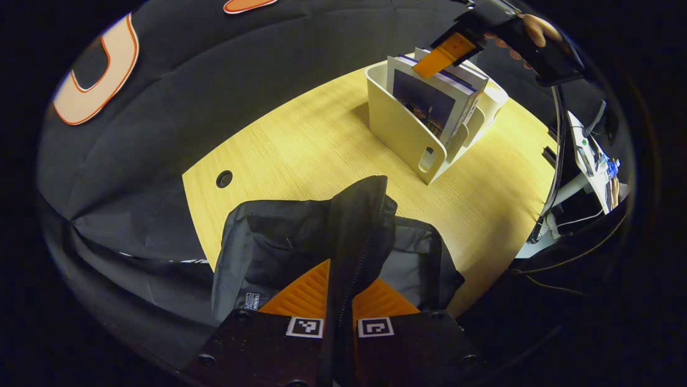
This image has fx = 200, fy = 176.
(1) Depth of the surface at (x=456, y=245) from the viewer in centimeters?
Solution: 35.3
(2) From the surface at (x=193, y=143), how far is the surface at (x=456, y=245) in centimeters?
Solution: 72.6
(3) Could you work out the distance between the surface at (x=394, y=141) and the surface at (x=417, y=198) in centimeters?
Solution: 15.2
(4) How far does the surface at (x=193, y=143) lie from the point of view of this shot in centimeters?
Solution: 43.7
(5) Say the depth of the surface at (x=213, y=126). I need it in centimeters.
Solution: 43.8
